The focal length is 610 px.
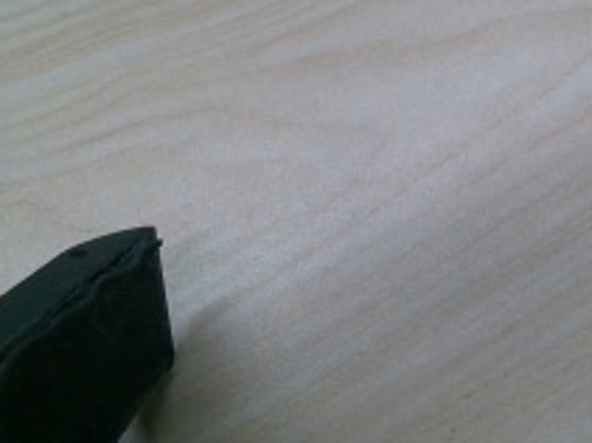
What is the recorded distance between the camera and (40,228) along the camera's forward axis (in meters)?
0.117

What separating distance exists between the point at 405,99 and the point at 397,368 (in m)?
0.052

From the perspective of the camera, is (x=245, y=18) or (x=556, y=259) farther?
(x=245, y=18)

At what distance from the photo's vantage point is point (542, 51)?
11.6cm

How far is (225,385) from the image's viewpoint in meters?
0.098

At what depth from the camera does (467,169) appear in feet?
0.353

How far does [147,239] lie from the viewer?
0.278 feet

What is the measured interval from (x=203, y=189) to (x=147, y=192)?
0.40 inches

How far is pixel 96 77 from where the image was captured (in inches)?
5.14

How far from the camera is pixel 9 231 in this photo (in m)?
0.117

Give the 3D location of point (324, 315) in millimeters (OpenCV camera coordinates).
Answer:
(5, 15, 100)

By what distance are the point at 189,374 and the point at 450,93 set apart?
0.226 ft

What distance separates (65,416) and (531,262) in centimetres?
7.1

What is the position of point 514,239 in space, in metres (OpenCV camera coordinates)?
(0.038, 0.003, 0.100)

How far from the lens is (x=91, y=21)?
0.138 m

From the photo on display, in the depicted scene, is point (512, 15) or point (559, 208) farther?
point (512, 15)

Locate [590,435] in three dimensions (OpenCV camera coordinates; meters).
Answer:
(0.044, 0.032, 0.085)

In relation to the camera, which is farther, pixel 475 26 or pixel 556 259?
pixel 475 26

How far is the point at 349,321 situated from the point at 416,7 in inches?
2.73

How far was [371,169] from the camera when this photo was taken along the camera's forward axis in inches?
4.37

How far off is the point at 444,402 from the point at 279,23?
8.3 centimetres
